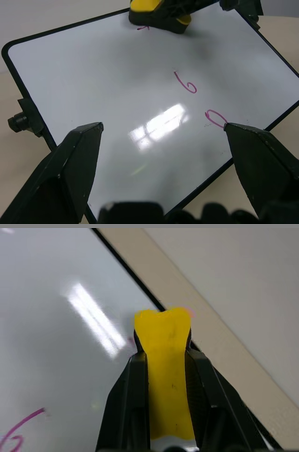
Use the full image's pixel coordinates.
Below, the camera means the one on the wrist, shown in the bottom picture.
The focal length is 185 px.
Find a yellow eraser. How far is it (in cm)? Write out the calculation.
Position in the image: (164, 368)
Edges: (162, 312), (171, 436)
Apparent size = √((171 − 162)² + (436 − 312)²) = 124 px
Real size ≈ 6.3 cm
Depth = focal length × real size / apparent size = 185 × 6.3 / 124 = 9.4 cm
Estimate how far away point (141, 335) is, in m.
0.10
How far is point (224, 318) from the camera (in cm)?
13.3
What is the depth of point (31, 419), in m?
0.10
